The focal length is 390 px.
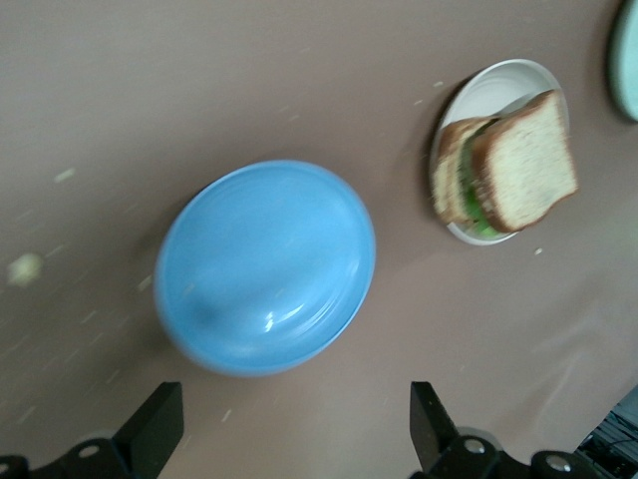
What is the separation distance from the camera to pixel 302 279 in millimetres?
382

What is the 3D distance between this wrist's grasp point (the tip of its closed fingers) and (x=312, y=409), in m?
0.31

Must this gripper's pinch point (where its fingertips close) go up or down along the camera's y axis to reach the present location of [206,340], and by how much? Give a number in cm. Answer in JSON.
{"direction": "down", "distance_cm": 2.4}

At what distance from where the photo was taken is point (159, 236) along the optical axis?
316 millimetres

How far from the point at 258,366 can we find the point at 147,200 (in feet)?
0.60

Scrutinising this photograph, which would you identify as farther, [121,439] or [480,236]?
[480,236]

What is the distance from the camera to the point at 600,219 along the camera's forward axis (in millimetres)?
578

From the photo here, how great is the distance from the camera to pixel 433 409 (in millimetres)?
125

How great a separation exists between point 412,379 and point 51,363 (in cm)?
39.5

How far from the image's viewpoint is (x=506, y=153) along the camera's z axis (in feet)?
1.16

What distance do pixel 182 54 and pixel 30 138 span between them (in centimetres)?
12.0

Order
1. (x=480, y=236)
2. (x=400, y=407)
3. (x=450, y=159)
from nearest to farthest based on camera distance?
(x=450, y=159)
(x=480, y=236)
(x=400, y=407)

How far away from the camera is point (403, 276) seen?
17.44 inches

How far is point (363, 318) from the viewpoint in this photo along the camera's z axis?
436 mm

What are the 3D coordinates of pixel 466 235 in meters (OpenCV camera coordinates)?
(0.161, -0.010, 0.431)

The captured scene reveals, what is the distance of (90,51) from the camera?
261mm

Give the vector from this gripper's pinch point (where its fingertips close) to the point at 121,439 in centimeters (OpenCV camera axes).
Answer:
(-5.0, -0.4, -5.0)

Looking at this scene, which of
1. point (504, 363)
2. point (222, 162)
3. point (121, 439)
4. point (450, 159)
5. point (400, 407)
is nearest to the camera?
point (121, 439)

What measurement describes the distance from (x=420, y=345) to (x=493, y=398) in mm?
209

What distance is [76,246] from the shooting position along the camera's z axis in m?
0.29

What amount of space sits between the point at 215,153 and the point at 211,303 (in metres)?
0.13

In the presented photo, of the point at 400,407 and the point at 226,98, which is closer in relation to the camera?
the point at 226,98

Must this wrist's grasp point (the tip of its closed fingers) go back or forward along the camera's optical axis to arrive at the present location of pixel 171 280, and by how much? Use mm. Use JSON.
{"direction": "forward", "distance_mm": 153}

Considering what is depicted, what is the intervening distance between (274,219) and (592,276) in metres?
0.55

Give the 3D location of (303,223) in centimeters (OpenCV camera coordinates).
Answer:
(-1.7, -1.9, 36.1)

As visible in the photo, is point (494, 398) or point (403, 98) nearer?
point (403, 98)

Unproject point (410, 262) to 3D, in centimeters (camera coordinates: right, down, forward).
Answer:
(10.1, 2.2, 44.1)
